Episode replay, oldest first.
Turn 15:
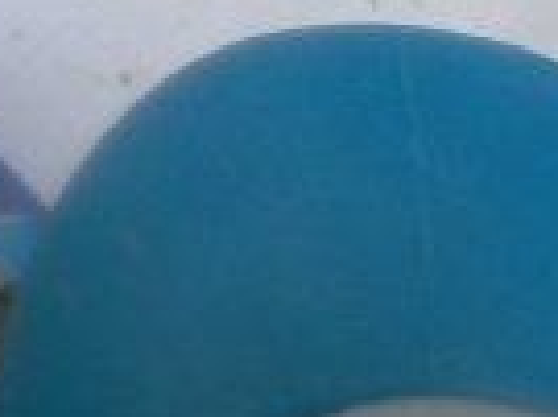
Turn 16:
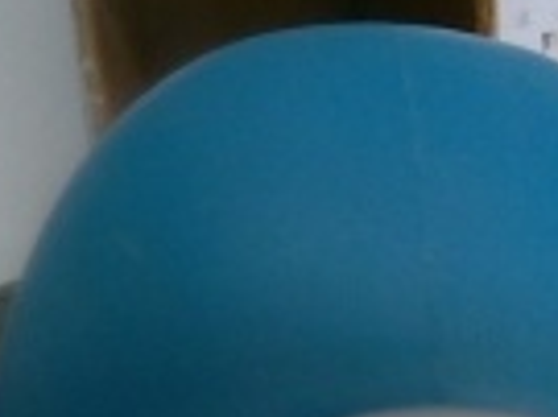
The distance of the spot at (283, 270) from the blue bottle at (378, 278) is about 0.8 centimeters.
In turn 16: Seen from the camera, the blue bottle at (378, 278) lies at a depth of 7.8 centimeters.
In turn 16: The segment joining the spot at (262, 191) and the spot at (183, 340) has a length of 1.5 centimeters.
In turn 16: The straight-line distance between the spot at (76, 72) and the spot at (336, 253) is 33.6 centimeters.
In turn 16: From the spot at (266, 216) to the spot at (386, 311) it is 1.4 centimeters.
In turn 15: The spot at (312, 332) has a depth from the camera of 7.7 centimeters.
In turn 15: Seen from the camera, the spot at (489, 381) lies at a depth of 7.6 centimeters.
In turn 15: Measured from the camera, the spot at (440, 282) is 7.9 centimeters away.
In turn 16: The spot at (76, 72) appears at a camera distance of 39.5 centimeters.
